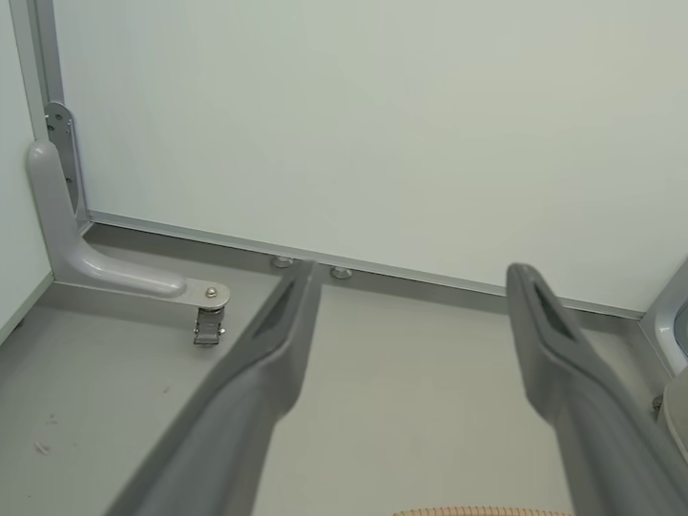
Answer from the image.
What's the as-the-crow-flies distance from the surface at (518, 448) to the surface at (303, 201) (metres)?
0.497
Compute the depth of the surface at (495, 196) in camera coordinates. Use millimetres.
705
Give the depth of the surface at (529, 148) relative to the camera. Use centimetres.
65.6
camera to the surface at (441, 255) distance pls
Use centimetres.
77.7
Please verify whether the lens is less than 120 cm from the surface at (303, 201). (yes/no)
Yes.
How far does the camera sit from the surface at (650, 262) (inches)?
29.6
